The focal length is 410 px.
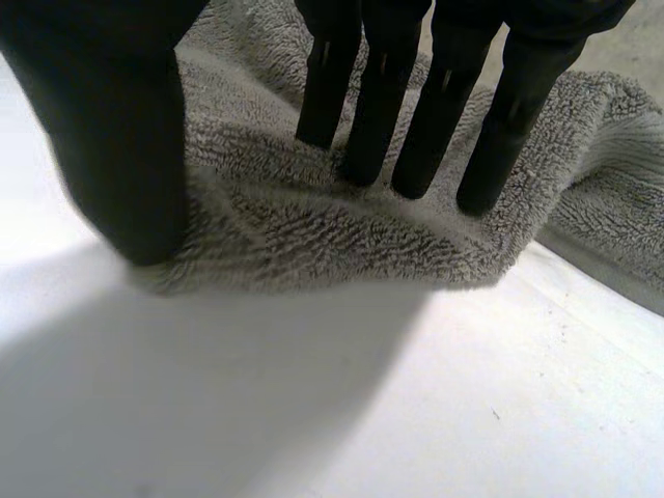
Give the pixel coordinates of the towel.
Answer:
(312,228)

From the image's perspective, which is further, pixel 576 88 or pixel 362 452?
pixel 576 88

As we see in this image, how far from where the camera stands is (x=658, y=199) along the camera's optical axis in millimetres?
212

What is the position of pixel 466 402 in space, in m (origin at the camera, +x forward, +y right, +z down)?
(0.129, 0.044, 0.050)

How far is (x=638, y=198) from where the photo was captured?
0.708ft

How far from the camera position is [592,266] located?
0.764 ft

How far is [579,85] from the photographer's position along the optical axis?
189 millimetres

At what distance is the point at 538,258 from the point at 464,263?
2.92 inches

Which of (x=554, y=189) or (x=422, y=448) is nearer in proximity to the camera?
(x=422, y=448)

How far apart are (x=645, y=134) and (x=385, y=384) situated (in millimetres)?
185

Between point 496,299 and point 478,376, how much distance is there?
4.3 centimetres

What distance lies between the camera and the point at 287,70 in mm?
209

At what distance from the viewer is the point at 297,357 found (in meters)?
0.12

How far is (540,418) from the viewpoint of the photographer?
136 mm

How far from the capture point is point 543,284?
0.20 meters

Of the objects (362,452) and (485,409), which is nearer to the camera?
(362,452)

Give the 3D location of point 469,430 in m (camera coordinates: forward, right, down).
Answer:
(0.123, 0.043, 0.056)
